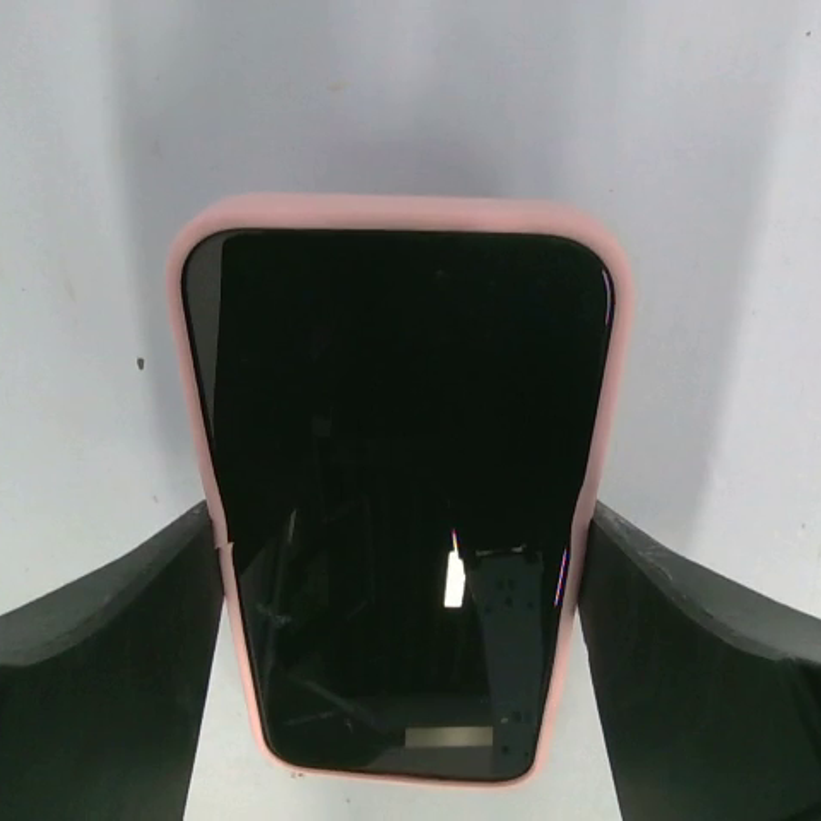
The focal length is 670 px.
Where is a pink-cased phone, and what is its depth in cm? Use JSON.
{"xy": [322, 212], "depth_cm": 10.4}
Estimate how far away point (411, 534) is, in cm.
12.5
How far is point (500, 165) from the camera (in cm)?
11.9
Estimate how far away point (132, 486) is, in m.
0.16
